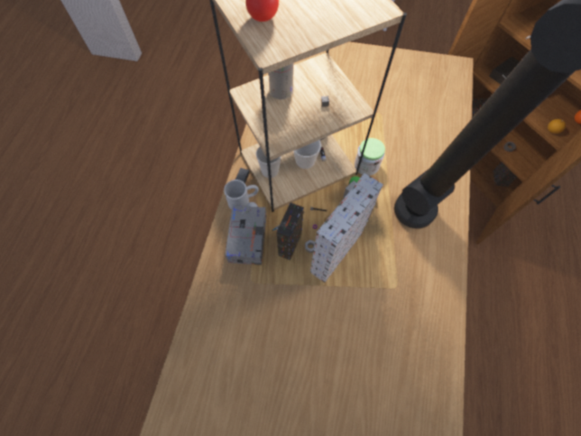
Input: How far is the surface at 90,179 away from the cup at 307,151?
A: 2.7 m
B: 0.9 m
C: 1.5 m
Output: C
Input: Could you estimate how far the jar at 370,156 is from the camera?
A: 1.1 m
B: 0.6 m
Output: A
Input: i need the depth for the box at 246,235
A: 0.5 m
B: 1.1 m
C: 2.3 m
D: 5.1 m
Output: B
